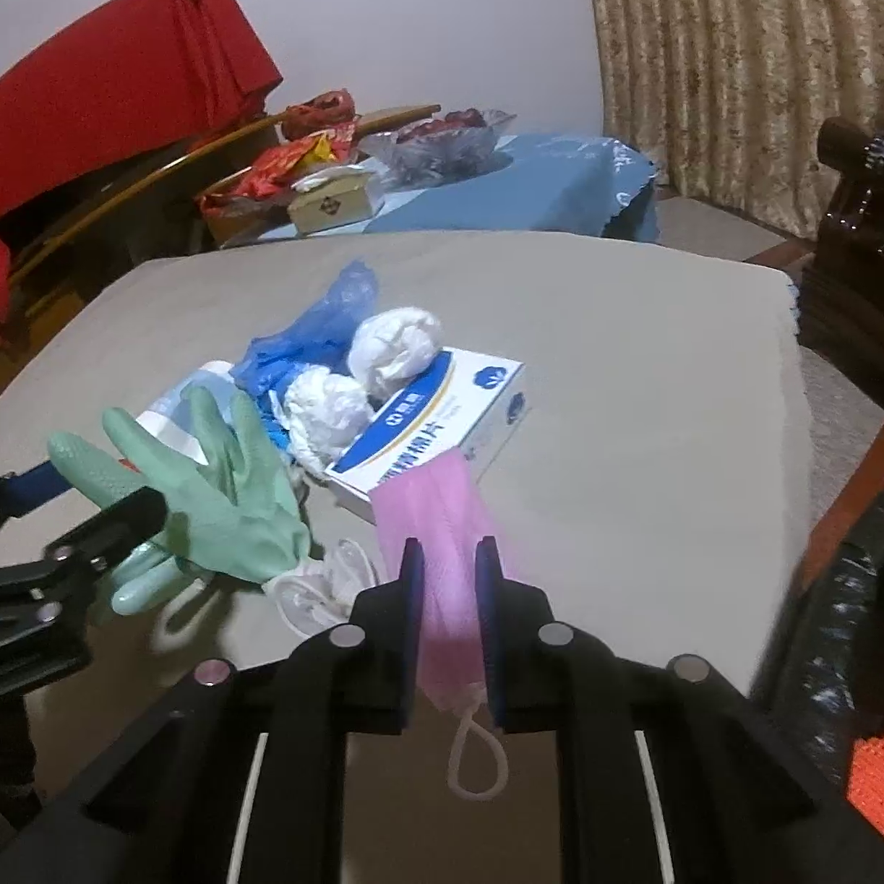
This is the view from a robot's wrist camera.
**Question:** Tell me how wide the white tissue @ <394, 343> is. Roughly is fine.
**Answer:** 51mm

**Question:** How do the pink face mask and the white tissue @ <394, 343> compare, which is closer to the camera?
**Answer:** the pink face mask

